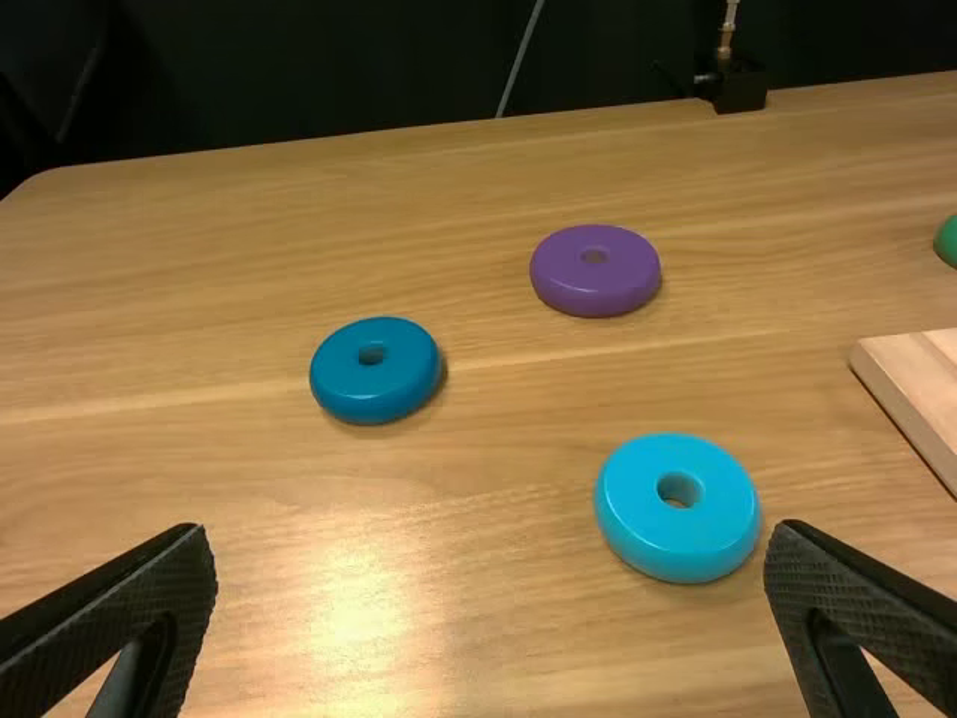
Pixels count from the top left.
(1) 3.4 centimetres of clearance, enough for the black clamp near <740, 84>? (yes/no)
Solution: no
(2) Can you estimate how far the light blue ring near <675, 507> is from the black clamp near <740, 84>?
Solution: around 46.2 centimetres
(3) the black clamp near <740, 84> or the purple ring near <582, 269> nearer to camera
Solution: the purple ring
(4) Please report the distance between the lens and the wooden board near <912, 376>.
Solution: around 25.6 centimetres
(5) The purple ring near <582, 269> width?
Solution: around 7.5 centimetres
